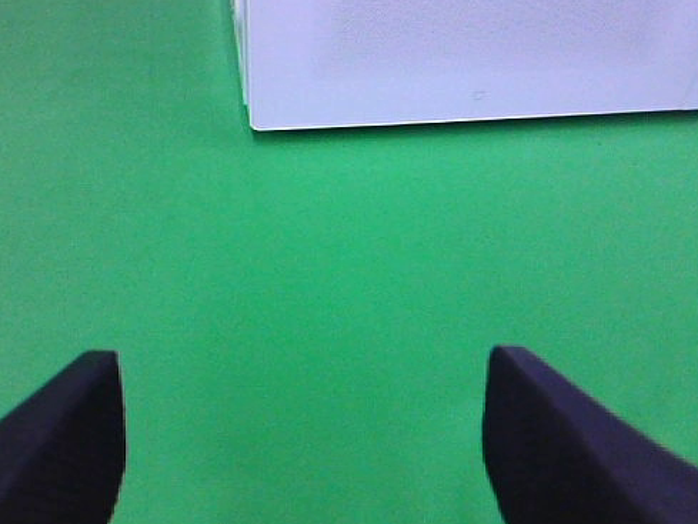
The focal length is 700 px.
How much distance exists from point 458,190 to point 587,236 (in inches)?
3.62

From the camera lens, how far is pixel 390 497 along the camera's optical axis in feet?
1.220

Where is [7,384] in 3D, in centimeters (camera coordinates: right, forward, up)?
(-19.2, 39.4, -6.9)

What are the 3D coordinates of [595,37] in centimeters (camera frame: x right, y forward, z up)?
(17.8, 51.7, 16.3)

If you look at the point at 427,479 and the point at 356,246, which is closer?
the point at 427,479

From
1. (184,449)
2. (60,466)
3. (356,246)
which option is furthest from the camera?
(356,246)

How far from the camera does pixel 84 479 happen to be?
0.333ft

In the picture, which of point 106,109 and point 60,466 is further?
point 106,109

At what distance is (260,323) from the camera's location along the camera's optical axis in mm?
432

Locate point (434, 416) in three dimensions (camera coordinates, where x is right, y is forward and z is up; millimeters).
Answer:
(47, 402, -85)

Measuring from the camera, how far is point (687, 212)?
51.7cm

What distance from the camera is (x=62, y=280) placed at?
17.37 inches

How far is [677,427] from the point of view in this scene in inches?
16.07

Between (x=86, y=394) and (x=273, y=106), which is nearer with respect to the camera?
(x=86, y=394)

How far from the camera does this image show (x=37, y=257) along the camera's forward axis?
0.451 m

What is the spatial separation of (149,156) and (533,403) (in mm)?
460

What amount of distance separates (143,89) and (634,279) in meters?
0.395

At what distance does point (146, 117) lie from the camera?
0.543 m

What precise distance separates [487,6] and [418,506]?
32.4cm

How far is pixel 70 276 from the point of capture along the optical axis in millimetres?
443

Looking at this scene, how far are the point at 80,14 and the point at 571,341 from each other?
0.502 meters

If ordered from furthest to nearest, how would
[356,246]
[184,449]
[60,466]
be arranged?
[356,246], [184,449], [60,466]

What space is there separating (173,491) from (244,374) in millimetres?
75
